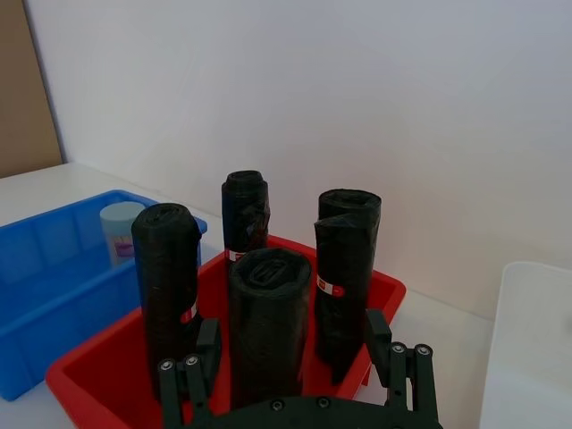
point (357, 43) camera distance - 14.4 in
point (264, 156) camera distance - 19.2 in
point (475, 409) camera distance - 11.3 in
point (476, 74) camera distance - 12.4 in
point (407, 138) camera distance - 14.6 in
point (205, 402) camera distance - 5.0 in
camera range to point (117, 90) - 24.2 in
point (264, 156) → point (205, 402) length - 15.4 in
